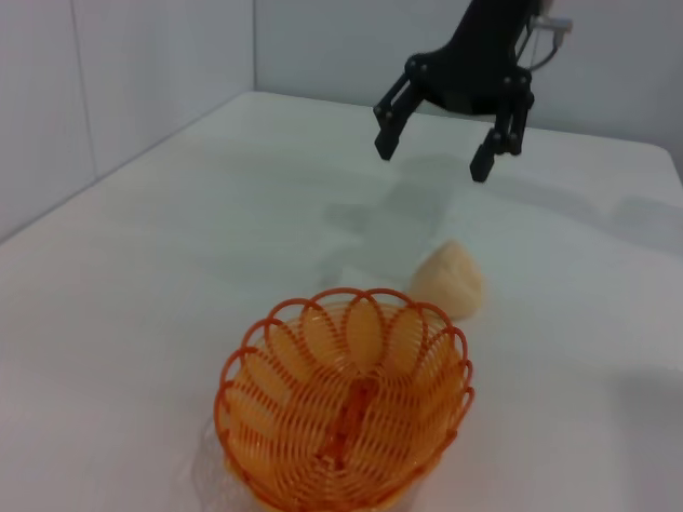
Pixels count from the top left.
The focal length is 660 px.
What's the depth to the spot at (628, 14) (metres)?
0.769 metres
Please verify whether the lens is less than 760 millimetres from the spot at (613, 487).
Yes
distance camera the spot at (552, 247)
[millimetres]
574 millimetres
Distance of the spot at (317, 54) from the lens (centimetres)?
87.7 centimetres
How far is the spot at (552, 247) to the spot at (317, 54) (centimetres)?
45.3 centimetres
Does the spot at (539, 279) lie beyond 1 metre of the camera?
No
